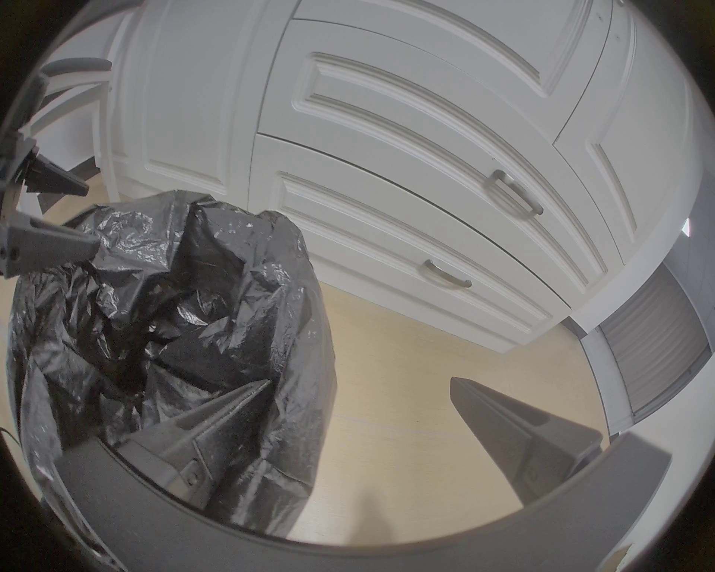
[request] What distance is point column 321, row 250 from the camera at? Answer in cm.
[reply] 36.7
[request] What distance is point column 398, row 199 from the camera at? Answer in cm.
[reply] 27.6
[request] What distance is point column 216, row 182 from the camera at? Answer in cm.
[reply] 29.4
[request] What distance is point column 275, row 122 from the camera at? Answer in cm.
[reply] 21.7
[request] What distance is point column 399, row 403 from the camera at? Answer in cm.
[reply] 32.2
